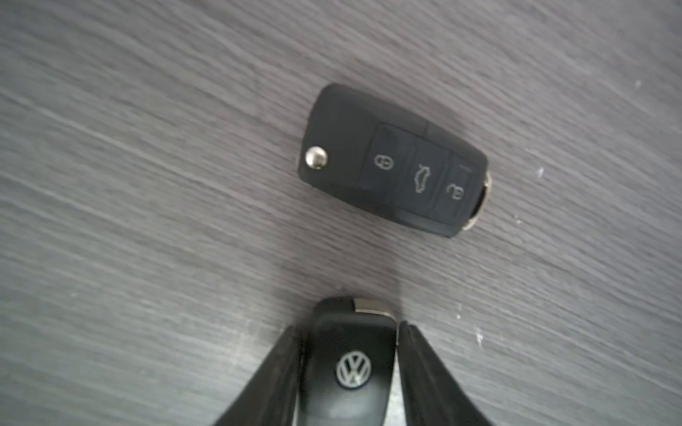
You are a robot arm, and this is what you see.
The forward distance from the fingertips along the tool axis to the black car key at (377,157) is 1 centimetre.
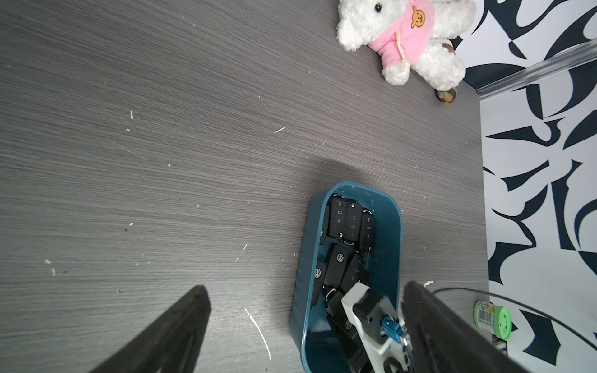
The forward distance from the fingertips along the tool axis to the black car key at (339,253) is 19 centimetres.
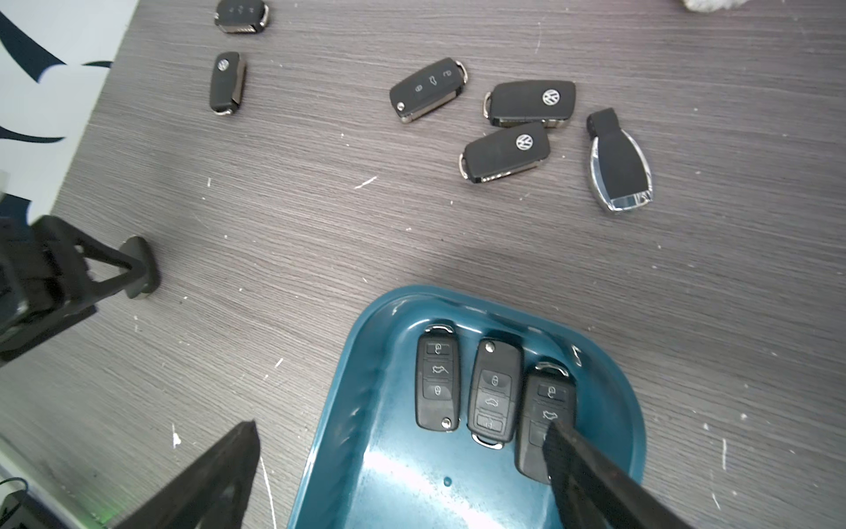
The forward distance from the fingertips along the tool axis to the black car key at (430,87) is 24 centimetres.
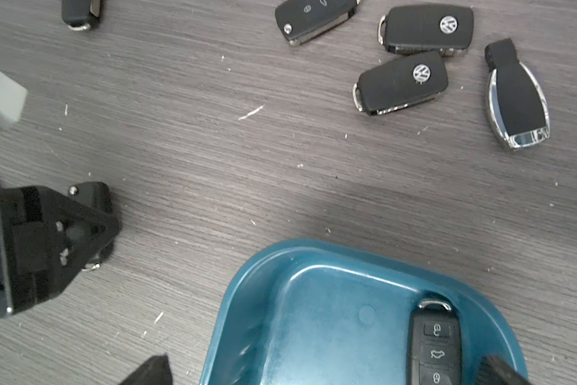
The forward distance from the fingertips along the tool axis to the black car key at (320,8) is 22 centimetres.
